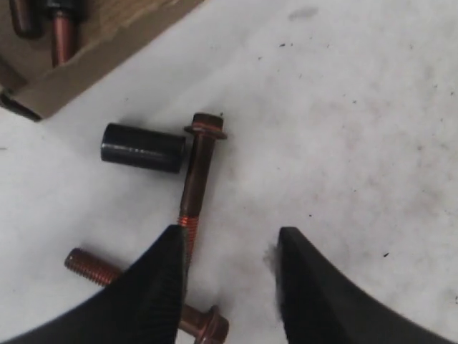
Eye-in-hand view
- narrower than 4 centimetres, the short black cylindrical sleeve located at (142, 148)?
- yes
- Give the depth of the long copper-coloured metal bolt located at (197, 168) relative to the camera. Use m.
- 0.159 metres
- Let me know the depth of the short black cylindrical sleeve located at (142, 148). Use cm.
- 15.2 centimetres
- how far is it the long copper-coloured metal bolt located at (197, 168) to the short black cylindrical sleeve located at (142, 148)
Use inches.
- 1.0 inches
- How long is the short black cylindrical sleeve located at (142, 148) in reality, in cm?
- 3.5 centimetres
